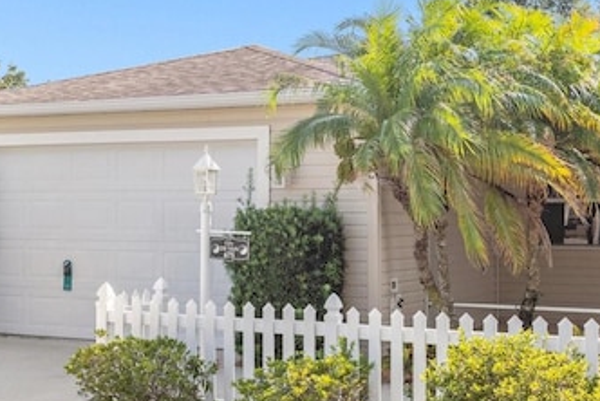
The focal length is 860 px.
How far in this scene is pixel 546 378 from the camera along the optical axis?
4.41m

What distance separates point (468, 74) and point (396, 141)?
2.92 ft

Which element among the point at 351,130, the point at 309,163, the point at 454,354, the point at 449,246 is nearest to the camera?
the point at 454,354

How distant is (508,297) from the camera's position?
12531 mm

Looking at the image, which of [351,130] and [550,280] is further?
[550,280]

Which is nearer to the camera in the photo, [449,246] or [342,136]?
[342,136]

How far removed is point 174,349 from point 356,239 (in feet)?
11.9

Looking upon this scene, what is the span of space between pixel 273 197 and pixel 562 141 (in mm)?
3068

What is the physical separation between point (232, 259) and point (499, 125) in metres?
2.57

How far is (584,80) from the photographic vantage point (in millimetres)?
7853

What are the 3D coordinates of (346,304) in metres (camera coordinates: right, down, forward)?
(0.49, 1.09, 9.05)

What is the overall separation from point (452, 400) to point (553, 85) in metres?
3.75

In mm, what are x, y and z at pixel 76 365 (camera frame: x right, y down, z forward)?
(-1477, 1096, 5721)

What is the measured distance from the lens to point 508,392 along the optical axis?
439cm

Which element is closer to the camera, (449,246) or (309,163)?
(309,163)

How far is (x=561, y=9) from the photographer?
110 feet

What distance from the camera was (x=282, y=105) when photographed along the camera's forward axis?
9.09 m

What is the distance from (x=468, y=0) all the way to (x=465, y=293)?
14.7 ft

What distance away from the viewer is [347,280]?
29.8ft

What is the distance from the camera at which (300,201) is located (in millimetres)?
9180

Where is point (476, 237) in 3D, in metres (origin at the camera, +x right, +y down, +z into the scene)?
(1.43, 0.30, 6.99)

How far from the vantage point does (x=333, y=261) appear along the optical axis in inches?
343

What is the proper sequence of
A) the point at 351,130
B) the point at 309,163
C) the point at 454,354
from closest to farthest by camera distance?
the point at 454,354, the point at 351,130, the point at 309,163
